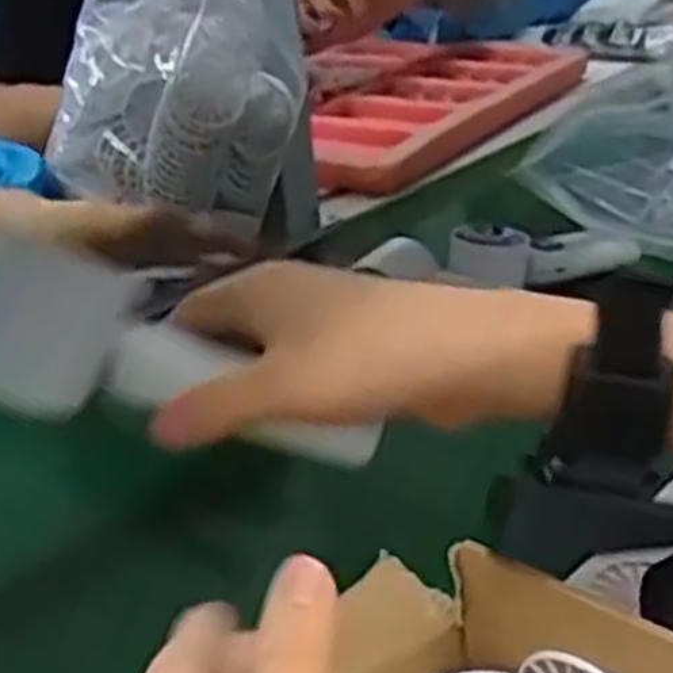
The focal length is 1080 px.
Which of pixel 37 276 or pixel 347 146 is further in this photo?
pixel 347 146

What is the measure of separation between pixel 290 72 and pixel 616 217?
257 millimetres

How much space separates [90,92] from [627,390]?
1.819 feet

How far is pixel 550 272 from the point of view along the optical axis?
775mm

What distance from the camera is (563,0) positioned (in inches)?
59.14

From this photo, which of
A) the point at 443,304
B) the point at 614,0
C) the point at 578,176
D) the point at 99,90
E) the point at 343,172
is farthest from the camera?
the point at 614,0

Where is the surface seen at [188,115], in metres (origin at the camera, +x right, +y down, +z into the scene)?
(-0.100, -0.149, 0.740)

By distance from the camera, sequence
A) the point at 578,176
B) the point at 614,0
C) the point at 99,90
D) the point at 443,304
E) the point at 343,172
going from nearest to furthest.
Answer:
the point at 443,304, the point at 578,176, the point at 99,90, the point at 343,172, the point at 614,0

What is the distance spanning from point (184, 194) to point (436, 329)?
0.469m

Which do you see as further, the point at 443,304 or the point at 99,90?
the point at 99,90

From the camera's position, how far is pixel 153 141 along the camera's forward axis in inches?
29.67

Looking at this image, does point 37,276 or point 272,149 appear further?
point 272,149

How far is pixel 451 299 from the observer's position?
350 mm

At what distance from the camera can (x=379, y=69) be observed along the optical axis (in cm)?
130.7

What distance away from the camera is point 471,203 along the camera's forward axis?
3.714ft

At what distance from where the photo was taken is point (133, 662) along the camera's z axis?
0.494m

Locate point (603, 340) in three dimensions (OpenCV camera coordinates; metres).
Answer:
(0.084, 0.001, 0.340)

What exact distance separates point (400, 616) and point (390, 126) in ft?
2.476

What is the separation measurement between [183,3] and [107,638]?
0.483m

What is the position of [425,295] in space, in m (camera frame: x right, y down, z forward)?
(0.029, -0.013, 0.354)

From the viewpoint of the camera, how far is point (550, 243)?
2.541ft

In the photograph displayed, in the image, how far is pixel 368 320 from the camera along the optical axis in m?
0.341

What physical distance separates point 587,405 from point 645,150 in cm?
32.2
